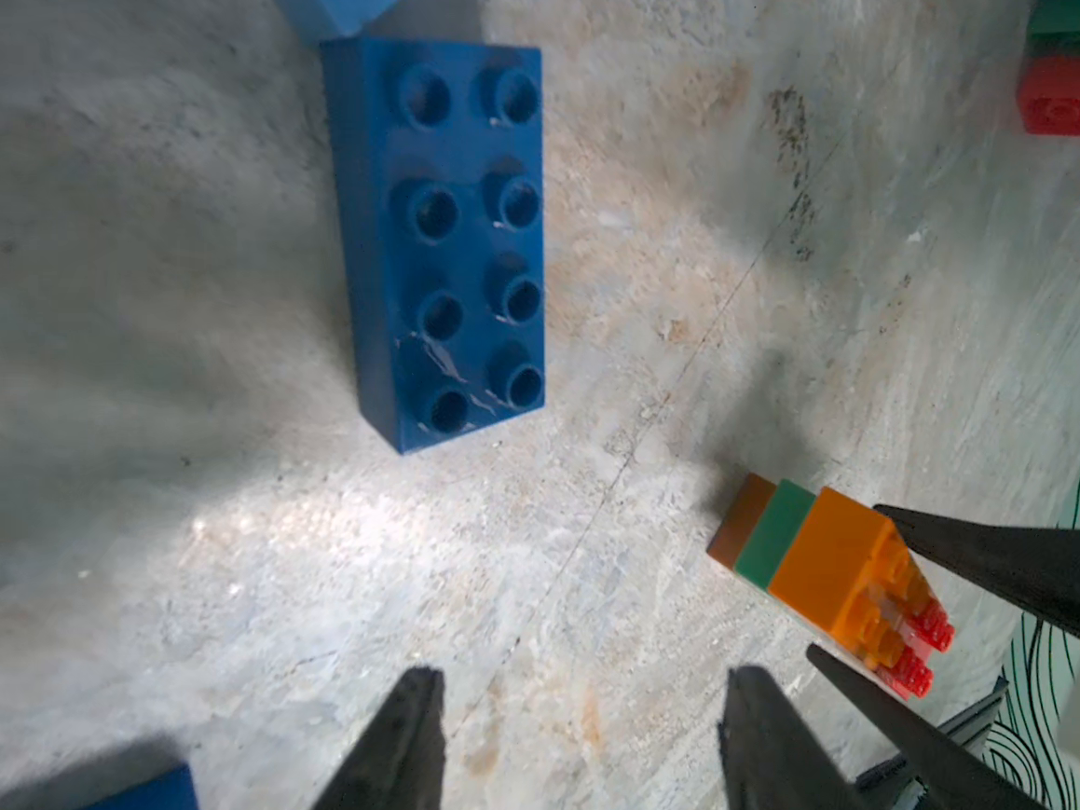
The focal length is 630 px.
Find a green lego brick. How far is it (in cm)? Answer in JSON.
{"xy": [772, 538], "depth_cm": 18.6}
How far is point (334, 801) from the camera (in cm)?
6.7
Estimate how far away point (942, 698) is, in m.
0.514
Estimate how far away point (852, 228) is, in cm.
22.6
